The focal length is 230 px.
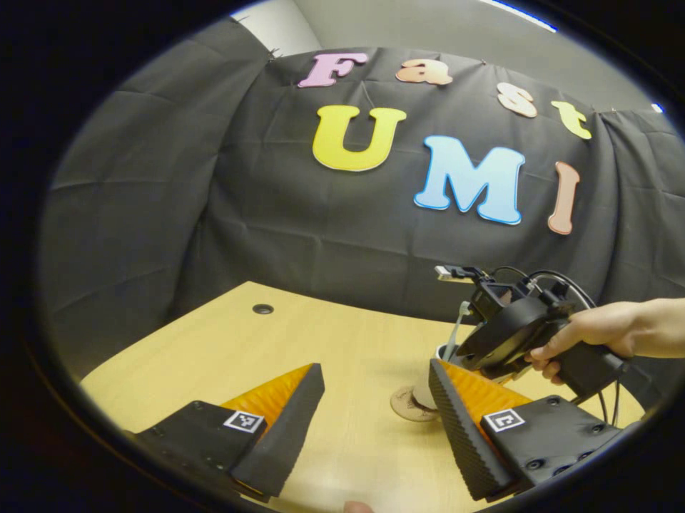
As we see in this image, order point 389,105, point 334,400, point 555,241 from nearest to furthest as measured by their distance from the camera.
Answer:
1. point 334,400
2. point 555,241
3. point 389,105

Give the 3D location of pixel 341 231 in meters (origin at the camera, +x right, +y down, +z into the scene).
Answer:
(-0.005, -0.098, 0.802)

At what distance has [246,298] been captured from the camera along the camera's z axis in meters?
0.63

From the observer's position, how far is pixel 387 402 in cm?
30.5

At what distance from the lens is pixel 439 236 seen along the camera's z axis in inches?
28.51

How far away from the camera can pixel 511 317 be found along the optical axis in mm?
160

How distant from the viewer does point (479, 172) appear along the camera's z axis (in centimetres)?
66.3

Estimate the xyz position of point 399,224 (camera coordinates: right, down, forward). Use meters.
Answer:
(0.194, -0.125, 0.756)

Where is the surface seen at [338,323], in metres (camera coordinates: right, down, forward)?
(-0.014, 0.202, 0.582)

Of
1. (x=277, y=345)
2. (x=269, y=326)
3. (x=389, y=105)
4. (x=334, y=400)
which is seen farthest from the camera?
(x=389, y=105)

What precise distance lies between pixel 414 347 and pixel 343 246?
0.45 metres

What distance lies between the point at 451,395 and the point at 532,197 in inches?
35.29

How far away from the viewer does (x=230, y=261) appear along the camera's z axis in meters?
0.90

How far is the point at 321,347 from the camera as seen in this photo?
17.94 inches

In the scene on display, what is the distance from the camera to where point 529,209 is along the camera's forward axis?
0.61m

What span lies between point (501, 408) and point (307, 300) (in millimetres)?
677

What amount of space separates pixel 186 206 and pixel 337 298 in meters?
0.77

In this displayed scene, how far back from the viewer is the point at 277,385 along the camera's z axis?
109mm

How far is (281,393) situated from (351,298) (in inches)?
28.12

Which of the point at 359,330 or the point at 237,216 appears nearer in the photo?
the point at 359,330

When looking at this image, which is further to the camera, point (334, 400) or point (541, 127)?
point (541, 127)

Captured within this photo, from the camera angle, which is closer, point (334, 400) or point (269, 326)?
point (334, 400)

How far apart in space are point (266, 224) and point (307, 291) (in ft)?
1.09
